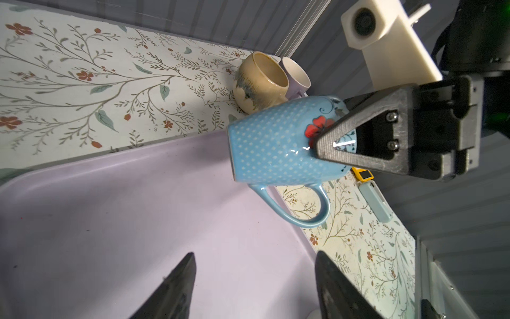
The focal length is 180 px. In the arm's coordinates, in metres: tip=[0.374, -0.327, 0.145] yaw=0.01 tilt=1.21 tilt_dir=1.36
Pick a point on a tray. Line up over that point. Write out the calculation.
Tray: pixel (103, 221)
Going straight down, the gripper lands at: (188, 288)
Error right in the picture ≈ -0.091 m
Error up in the picture ≈ 0.044 m
Picture right, in the arm's axes = (cos(yaw), sin(yaw)) = (cos(0.01), sin(0.01)) = (1.000, 0.010)
Picture up, in the arm's axes = (-sin(yaw), cos(yaw)) = (-0.010, 1.000)
Move = error right · picture right + error up · picture up = -0.091 · (1.000, 0.010) + 0.044 · (-0.010, 1.000) = (-0.091, 0.043) m
Goal = tip + move = (0.374, -0.327) + (-0.091, 0.043) = (0.283, -0.284) m
Length of the move = √((-0.091)² + 0.043²) = 0.101 m
Lined up already (within 0.02 m)? 0.101 ≥ 0.02, so no
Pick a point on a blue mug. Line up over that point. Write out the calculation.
Blue mug: pixel (273, 158)
Going straight down, the gripper lands at: (188, 288)
Error right in the picture ≈ 0.019 m
Error up in the picture ≈ 0.073 m
Picture right, in the arm's axes = (cos(yaw), sin(yaw)) = (cos(0.01), sin(0.01)) = (1.000, 0.010)
Picture up, in the arm's axes = (-sin(yaw), cos(yaw)) = (-0.010, 1.000)
Move = error right · picture right + error up · picture up = 0.019 · (1.000, 0.010) + 0.073 · (-0.010, 1.000) = (0.018, 0.073) m
Goal = tip + move = (0.374, -0.327) + (0.018, 0.073) = (0.392, -0.254) m
Length of the move = √(0.018² + 0.073²) = 0.075 m
Lined up already (within 0.02 m)? 0.075 ≥ 0.02, so no
